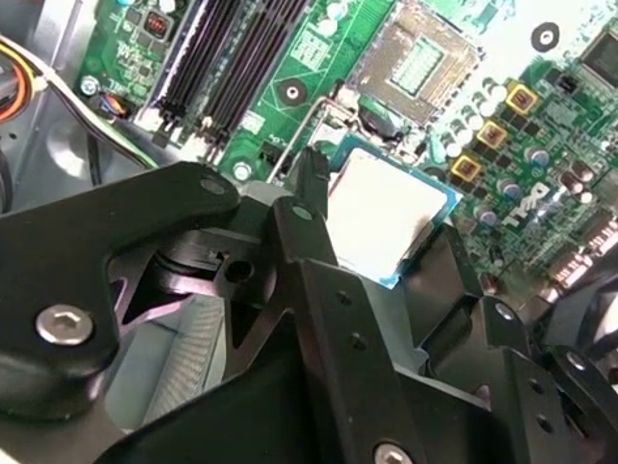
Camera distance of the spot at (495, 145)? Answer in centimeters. ~22.1 centimeters
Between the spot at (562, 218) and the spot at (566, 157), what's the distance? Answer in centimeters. ~3.2 centimeters
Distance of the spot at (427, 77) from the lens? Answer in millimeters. ~214 millimeters
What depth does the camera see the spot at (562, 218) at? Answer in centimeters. ~24.6 centimeters
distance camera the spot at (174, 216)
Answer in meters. ~0.096 meters
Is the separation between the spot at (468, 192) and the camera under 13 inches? Yes
